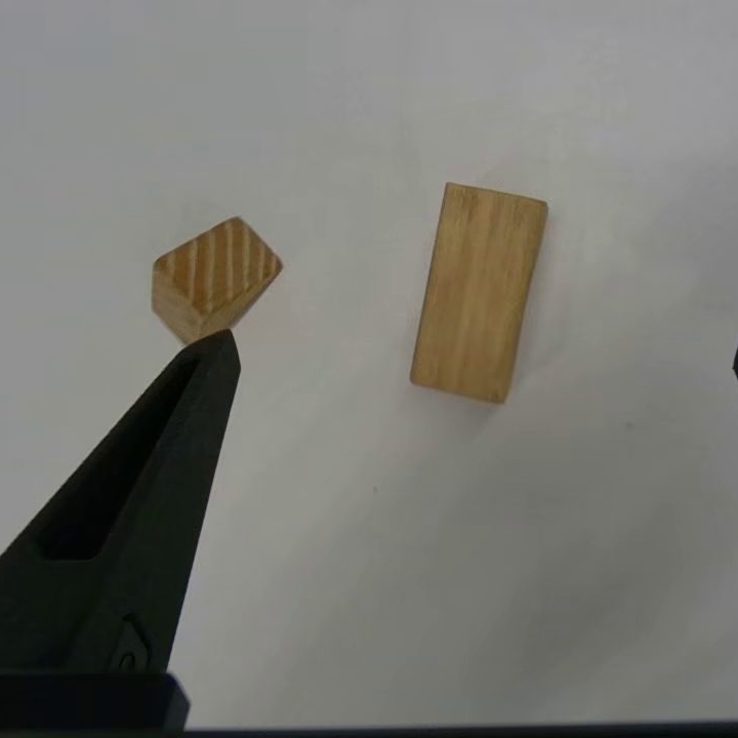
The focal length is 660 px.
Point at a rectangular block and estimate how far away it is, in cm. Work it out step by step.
Pixel: (491, 221)
Edge pixels: (455, 393), (498, 191)
Size in pixels = √((498 - 455)² + (393 - 191)²) = 207 px
Physical size ≈ 5.9 cm
Distance = focal length · physical size / size in pixels = 660 · 5.9 / 207 = 18.8 cm
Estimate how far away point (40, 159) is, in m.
0.24
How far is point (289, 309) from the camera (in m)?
0.23
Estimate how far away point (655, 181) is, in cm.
20.8
